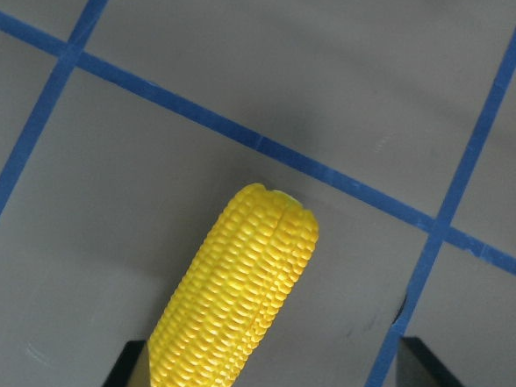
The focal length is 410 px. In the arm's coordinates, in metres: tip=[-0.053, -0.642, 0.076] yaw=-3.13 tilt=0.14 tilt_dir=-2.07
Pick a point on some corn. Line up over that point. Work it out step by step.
Corn: at (249, 261)
Going straight down, the gripper lands at: (259, 325)
Error right in the image: about -0.005 m
Error up in the image: about 0.031 m
Image right, in the arm's axes = (cos(yaw), sin(yaw)) = (cos(-3.13), sin(-3.13)) = (-1.000, -0.012)
Image up, in the arm's axes = (-sin(yaw), cos(yaw)) = (0.012, -1.000)
Move = error right * image right + error up * image up = -0.005 * (-1.000, -0.012) + 0.031 * (0.012, -1.000) = (0.005, -0.031) m
Goal = tip + move = (-0.053, -0.642) + (0.005, -0.031) = (-0.048, -0.673) m
Length of the move = sqrt(0.005^2 + (-0.031)^2) = 0.031 m
Already lined up (within 0.02 m)? 0.031 >= 0.02, so no
